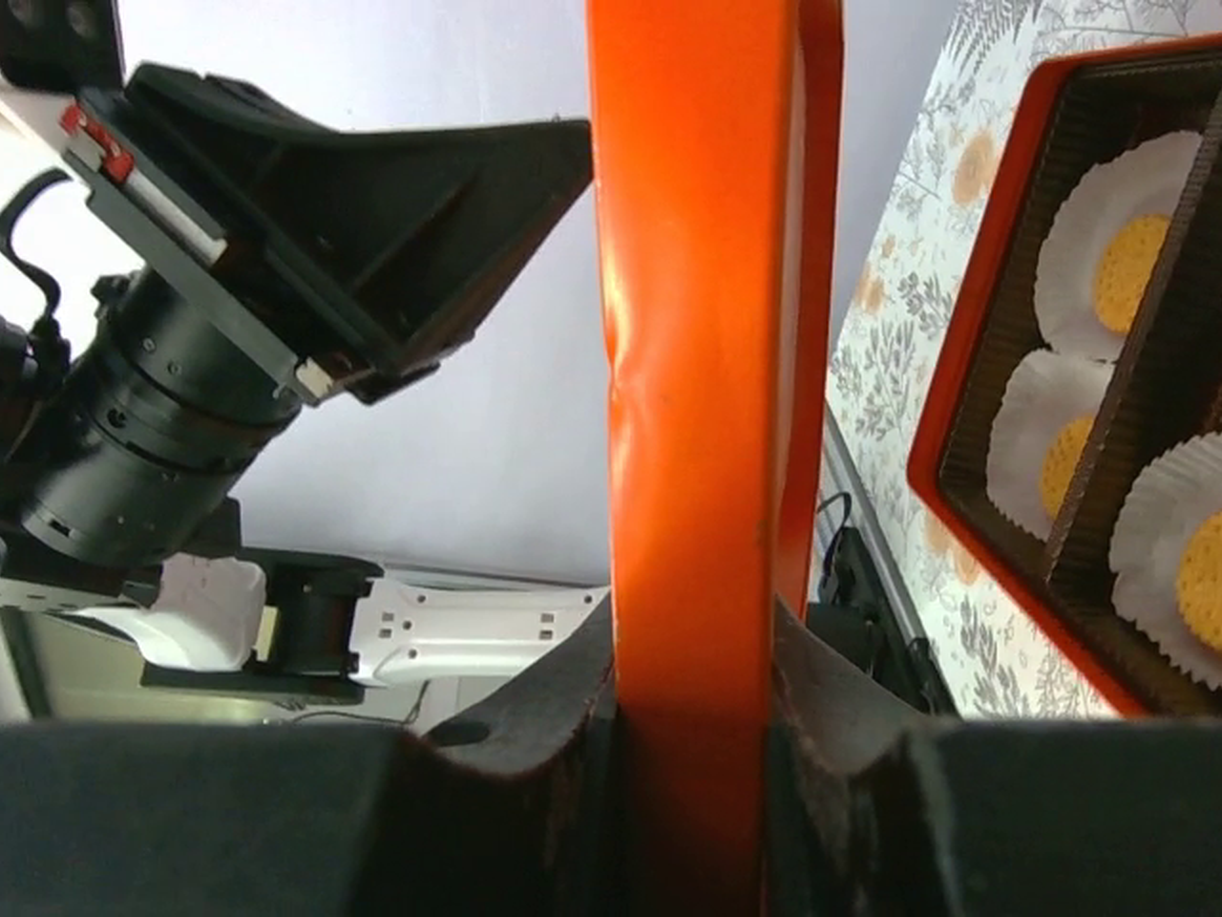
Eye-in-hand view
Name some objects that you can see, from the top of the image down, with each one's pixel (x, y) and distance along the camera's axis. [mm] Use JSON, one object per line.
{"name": "white paper baking cup", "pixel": [1150, 178], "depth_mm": 334}
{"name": "yellow round cracker", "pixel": [1127, 262], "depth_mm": 344}
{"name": "white paper baking cup", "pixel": [1047, 390], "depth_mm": 379}
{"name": "yellow round cracker", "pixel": [1064, 451], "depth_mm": 366}

